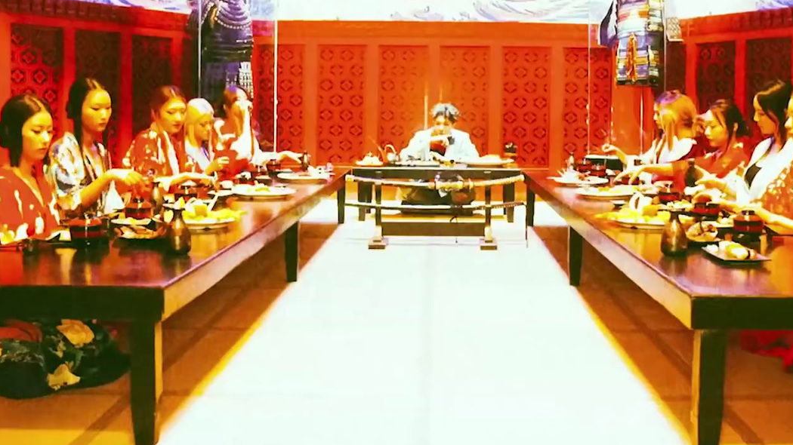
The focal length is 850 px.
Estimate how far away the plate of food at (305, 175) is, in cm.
555.5
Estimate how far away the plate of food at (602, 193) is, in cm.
451.6
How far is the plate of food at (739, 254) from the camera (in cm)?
260.4
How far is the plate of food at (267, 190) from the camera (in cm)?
439.8
